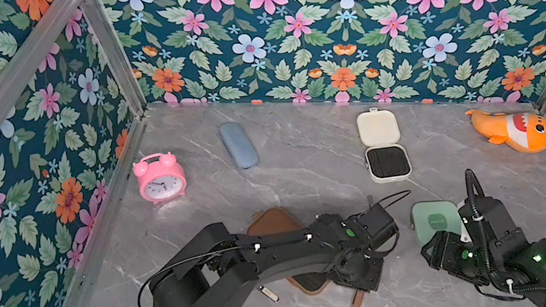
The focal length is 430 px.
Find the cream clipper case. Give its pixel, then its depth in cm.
(387, 160), 109.8 cm
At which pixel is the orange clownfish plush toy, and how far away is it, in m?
(523, 132), 1.055 m
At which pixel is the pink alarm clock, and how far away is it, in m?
(161, 178), 0.985 m
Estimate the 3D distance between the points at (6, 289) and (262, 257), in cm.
56.4
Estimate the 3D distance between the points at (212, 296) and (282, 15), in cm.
75.0
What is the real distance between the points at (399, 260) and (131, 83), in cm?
84.8
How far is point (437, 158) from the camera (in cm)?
111.1
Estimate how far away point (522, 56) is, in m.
1.15
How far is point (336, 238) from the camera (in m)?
0.63
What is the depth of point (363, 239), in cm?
70.3
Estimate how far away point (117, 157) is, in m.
1.17
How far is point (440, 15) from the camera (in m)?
1.05
